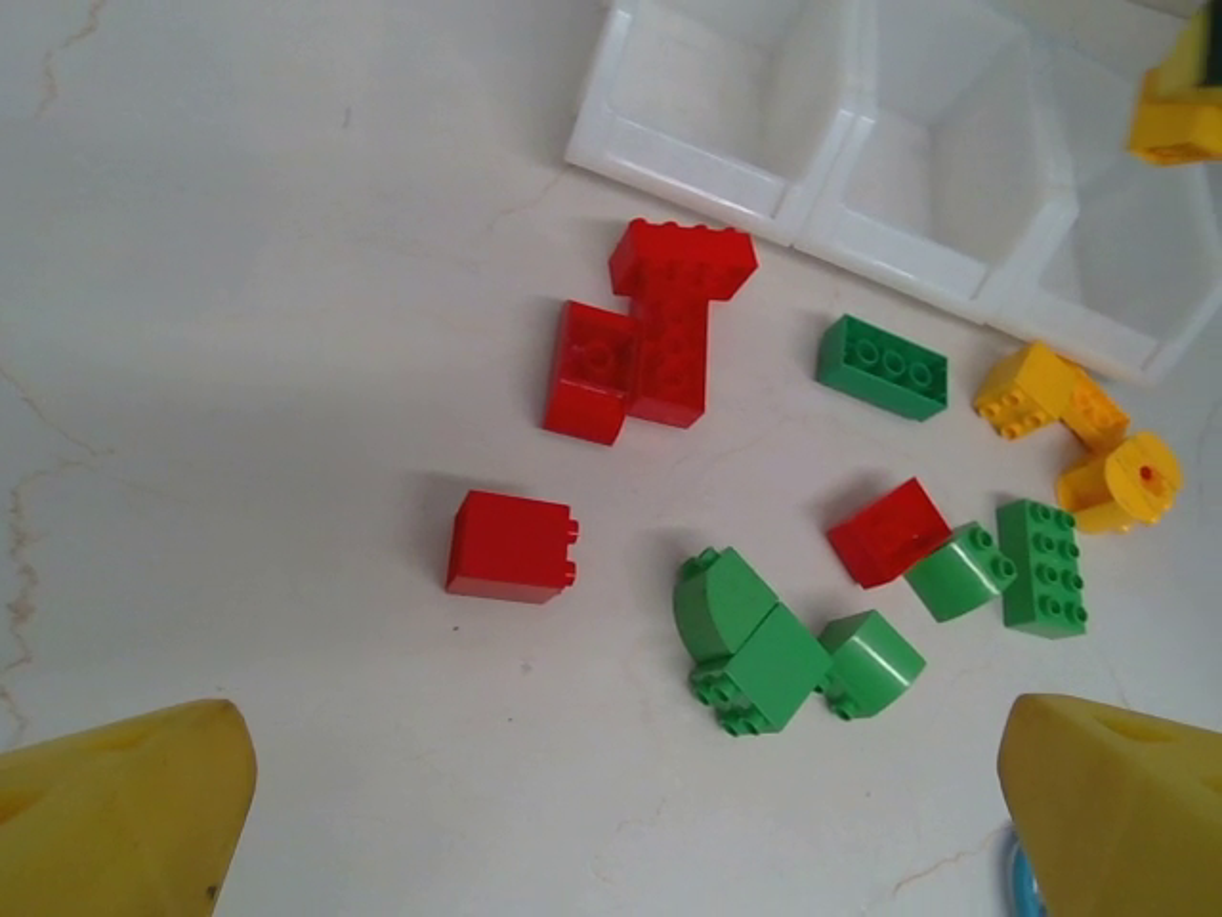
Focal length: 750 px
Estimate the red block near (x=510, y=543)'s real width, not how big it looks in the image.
0.040 m
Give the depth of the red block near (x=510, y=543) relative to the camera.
0.265 m
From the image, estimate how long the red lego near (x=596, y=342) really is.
0.057 m
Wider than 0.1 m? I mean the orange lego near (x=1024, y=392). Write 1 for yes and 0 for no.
0
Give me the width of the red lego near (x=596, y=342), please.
0.035 m
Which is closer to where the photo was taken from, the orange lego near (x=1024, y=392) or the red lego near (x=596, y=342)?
the red lego
